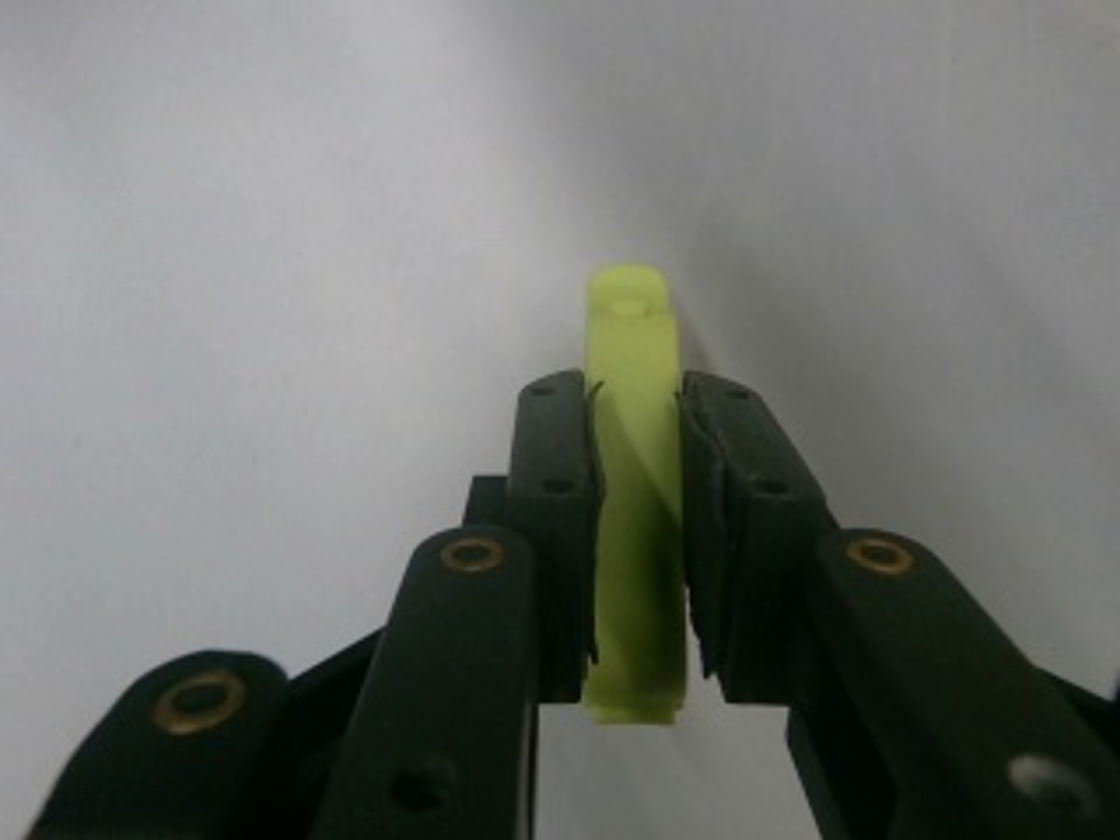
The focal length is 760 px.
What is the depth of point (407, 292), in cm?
14.5
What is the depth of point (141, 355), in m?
0.143
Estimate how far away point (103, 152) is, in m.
0.157
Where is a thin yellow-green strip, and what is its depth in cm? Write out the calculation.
Position in the image: (635, 509)
Opposite edges: (633, 267), (633, 722)
Size in the image = 722 - 267 = 455 px
Real size ≈ 6.0 cm
Distance = focal length · real size / size in the image = 760 · 6.0 / 455 = 10.0 cm
